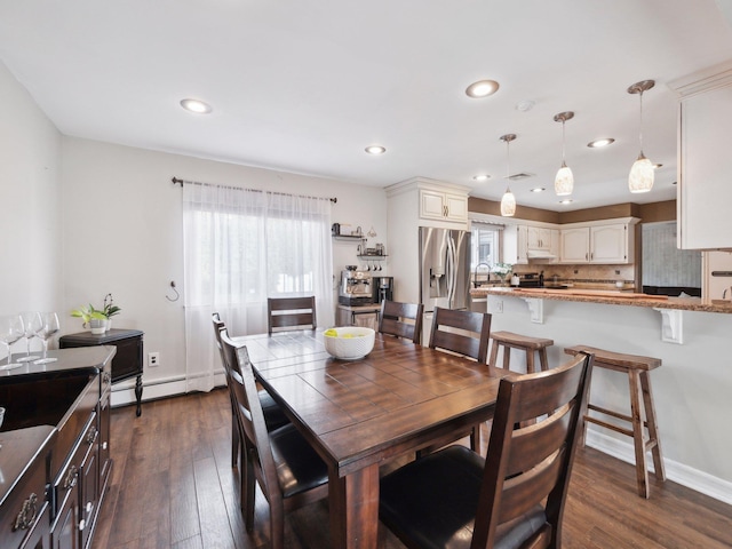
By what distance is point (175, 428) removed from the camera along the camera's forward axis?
2533mm

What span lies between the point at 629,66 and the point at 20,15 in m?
3.08

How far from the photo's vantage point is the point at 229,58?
173cm

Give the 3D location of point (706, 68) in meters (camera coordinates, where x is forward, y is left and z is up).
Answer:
(1.73, -1.88, 1.14)

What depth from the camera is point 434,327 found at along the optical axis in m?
2.03

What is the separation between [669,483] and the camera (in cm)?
186

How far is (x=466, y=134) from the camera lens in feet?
8.80

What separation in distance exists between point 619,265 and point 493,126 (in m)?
4.91

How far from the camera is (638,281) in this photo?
548 cm

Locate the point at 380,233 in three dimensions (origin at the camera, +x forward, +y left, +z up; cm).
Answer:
(445, -20, 58)

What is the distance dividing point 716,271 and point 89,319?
6162mm

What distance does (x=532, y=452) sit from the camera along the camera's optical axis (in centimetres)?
81

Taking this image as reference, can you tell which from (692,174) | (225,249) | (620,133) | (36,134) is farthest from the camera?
(225,249)

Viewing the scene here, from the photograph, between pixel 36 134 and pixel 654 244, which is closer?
pixel 36 134

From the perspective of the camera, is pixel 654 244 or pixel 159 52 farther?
pixel 654 244

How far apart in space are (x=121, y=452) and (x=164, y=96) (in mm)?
2473

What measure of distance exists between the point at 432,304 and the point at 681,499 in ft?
8.86

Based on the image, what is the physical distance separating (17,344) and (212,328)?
146 centimetres

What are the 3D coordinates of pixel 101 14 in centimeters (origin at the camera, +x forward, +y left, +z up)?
(142, 121, 119)

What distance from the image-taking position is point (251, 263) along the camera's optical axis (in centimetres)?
346

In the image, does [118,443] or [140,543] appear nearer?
[140,543]

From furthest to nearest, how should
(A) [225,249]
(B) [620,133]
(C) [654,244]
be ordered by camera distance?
(C) [654,244] → (A) [225,249] → (B) [620,133]

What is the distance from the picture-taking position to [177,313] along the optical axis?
316 centimetres
